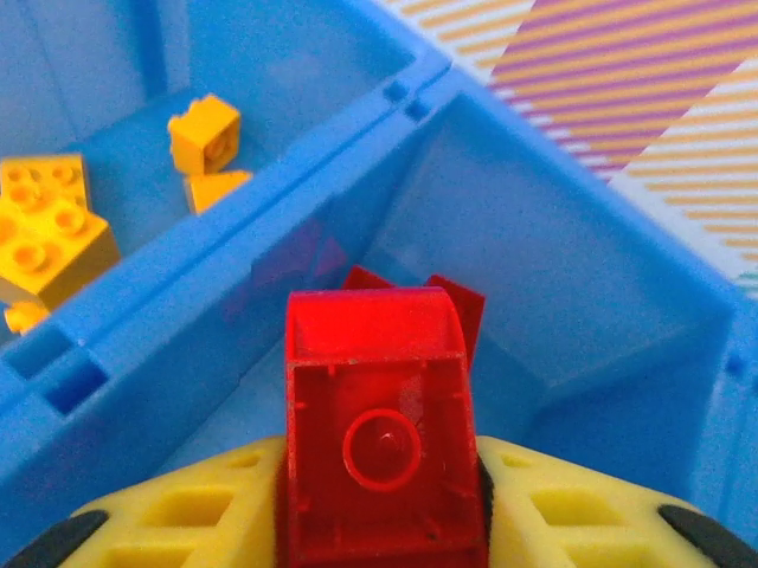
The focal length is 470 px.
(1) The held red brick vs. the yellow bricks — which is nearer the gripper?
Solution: The held red brick.
